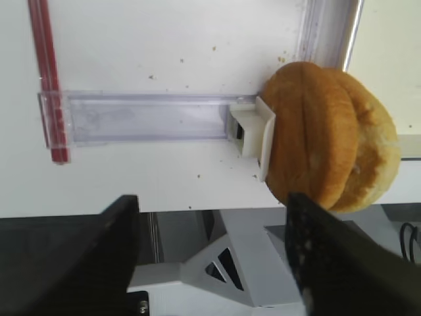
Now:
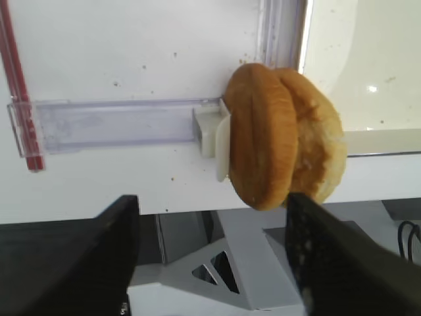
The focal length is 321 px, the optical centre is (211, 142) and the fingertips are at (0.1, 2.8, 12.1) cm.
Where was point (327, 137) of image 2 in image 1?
[382, 141]
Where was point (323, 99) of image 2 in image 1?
[376, 102]
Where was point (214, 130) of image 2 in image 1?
[260, 129]
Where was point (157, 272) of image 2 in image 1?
[177, 270]
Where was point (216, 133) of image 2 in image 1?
[264, 133]
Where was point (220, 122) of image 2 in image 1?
[267, 121]
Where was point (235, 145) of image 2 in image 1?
[279, 146]
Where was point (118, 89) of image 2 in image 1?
[152, 82]
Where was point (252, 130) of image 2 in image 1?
[303, 131]
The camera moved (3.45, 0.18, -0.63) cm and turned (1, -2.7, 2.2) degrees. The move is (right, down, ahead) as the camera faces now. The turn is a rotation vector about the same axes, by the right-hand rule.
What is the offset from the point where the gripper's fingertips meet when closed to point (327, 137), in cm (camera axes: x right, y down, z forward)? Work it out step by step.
Same point in image 1: (382, 141)
Lens distortion: small
With the camera's turn undone = (382, 141) rotated by (-1, 2.7, -2.2) degrees = (402, 140)
Disparity in x = 402 - 327 = 75 px
Pixels from centre = 402 - 211 = 191 px
Depth = (focal length * move right - pixels from centre * move ahead) / disparity = (321 * 3.45 - 191 * (-0.63)) / 75 = (1107.45 - (-120.33)) / 75 = 1227.78 / 75 = 16.4 cm
Right of the camera = (x - centre x) * depth / focal length = (327 - 211) * 16.4 / 321 = 5.9 cm
Down from the camera = (y - centre y) * depth / focal length = (137 - 142) * 16.4 / 321 = -0.3 cm
From the fingertips = (right, down, depth) - fingertips = (5.9, -0.3, 16.4) - (0.1, 2.8, 12.1) = (5.8, -3.1, 4.3) cm
If I closed now, would that point be between the fingertips? no
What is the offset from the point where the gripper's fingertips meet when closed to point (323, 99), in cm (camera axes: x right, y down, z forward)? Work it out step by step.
Same point in image 1: (376, 102)
Lens distortion: small
With the camera's turn undone = (376, 102) rotated by (-1, 2.7, -2.2) degrees = (394, 100)
Disparity in x = 394 - 323 = 71 px
Pixels from centre = 394 - 211 = 183 px
Depth = (focal length * move right - pixels from centre * move ahead) / disparity = (321 * 3.45 - 183 * (-0.63)) / 71 = (1107.45 - (-115.29)) / 71 = 1222.74 / 71 = 17.2 cm
Right of the camera = (x - centre x) * depth / focal length = (323 - 211) * 17.2 / 321 = 6.0 cm
Down from the camera = (y - centre y) * depth / focal length = (99 - 142) * 17.2 / 321 = -2.3 cm
From the fingertips = (right, down, depth) - fingertips = (6.0, -2.3, 17.2) - (0.1, 2.8, 12.1) = (5.9, -5.1, 5.1) cm
If I closed now, would that point be between the fingertips? no
